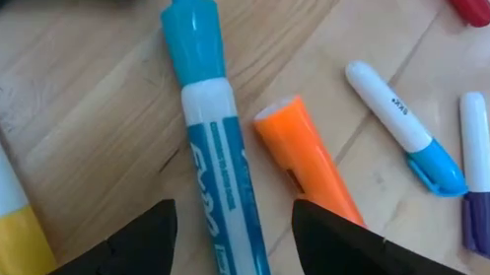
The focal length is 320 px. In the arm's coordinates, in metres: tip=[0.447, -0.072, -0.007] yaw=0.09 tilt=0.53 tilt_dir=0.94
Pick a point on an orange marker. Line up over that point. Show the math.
Orange marker: at (304, 163)
Spot straight below the gripper: (236, 216)
Gap right in the image ≈ 0.023 m
Gap up in the image ≈ 0.018 m
Image right, in the arm's axes = (cos(yaw), sin(yaw)) = (cos(0.09), sin(0.09)) = (0.996, 0.090)
Image up, in the arm's axes = (-sin(yaw), cos(yaw)) = (-0.090, 0.996)
Move = gap right * image right + gap up * image up = 0.023 * (0.996, 0.090) + 0.018 * (-0.090, 0.996) = (0.021, 0.020) m
New position = tip + move = (0.447, -0.072) + (0.021, 0.020) = (0.468, -0.052) m
Length of the move = sqrt(0.021^2 + 0.020^2) = 0.029 m
Lined up before moving (within 0.02 m)? 0.029 >= 0.02, so no
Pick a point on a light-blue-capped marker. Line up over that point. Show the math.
Light-blue-capped marker: at (220, 186)
Spot straight below the gripper: (236, 216)
Gap right in the image ≈ -0.010 m
Gap up in the image ≈ 0.010 m
Image right, in the arm's axes = (cos(yaw), sin(yaw)) = (cos(0.09), sin(0.09)) = (0.996, 0.090)
Image up, in the arm's axes = (-sin(yaw), cos(yaw)) = (-0.090, 0.996)
Move = gap right * image right + gap up * image up = -0.010 * (0.996, 0.090) + 0.010 * (-0.090, 0.996) = (-0.011, 0.009) m
New position = tip + move = (0.447, -0.072) + (-0.011, 0.009) = (0.436, -0.063) m
Length of the move = sqrt((-0.011)^2 + 0.009^2) = 0.014 m
Lined up before moving (within 0.02 m)? 0.014 < 0.02, so yes
